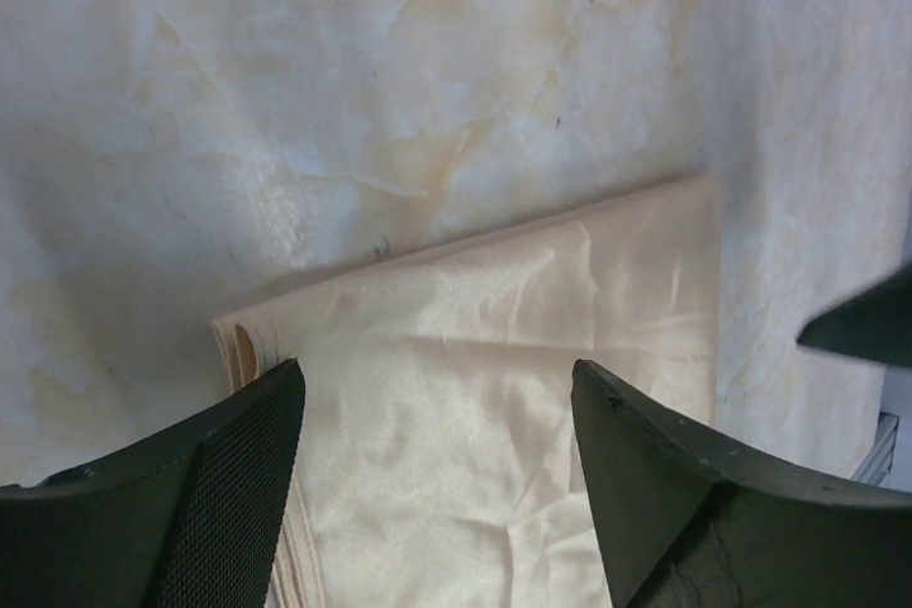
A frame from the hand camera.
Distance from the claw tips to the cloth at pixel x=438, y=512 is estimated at 8 cm.
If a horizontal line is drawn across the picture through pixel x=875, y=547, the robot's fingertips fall above it.
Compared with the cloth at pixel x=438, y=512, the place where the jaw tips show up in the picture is higher.
